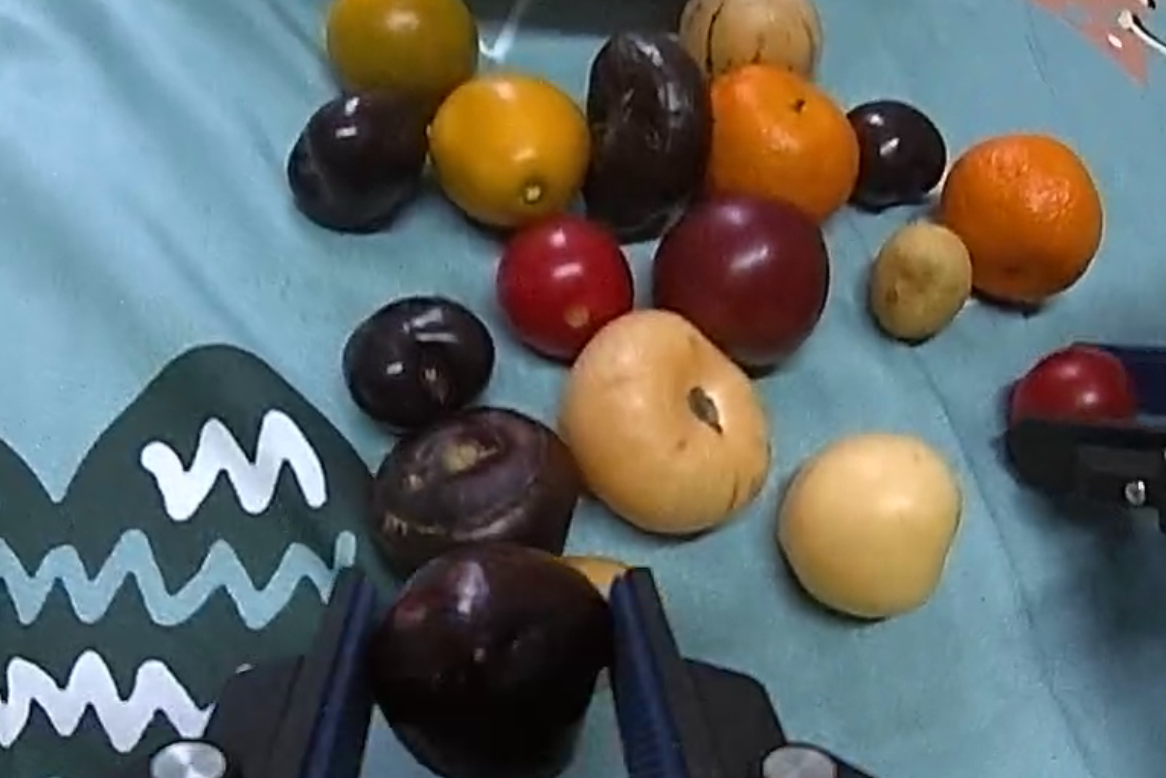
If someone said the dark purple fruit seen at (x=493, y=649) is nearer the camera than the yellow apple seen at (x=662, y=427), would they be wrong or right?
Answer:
Right
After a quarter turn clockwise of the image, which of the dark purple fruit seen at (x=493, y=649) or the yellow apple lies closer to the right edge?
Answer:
The yellow apple
